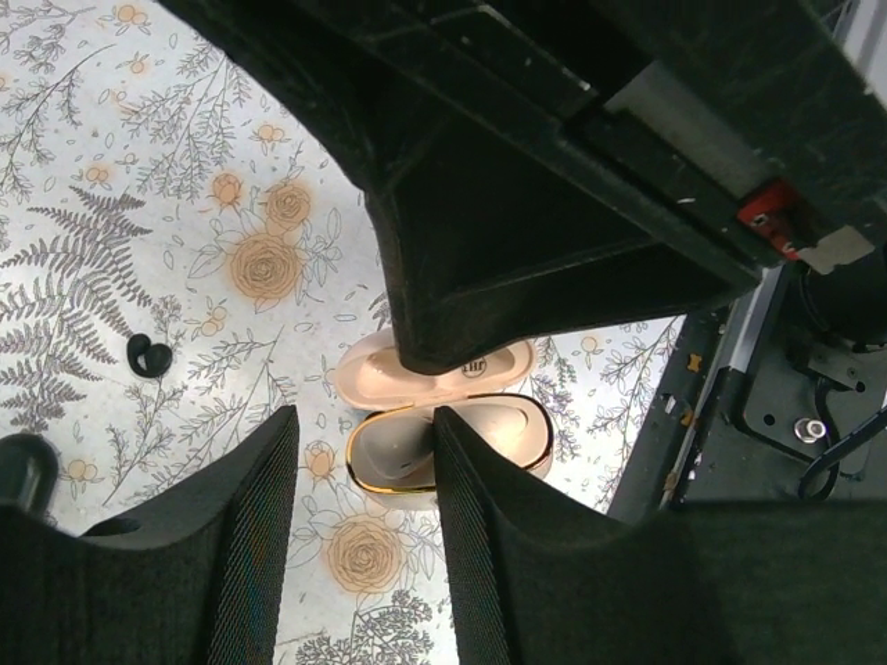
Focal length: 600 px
Is the black earbud at pixel (143, 352) sitting left or right of the fingertips?
=> left
how far r the fingers from the beige charging case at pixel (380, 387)
In cm, please. Roughly is fine. Just the number.
=> 1
How much further along its pointing direction must the tool tip go to reach the level of the black earbud at pixel (143, 352) in cm? Roughly is fine. Just the number.
=> 13
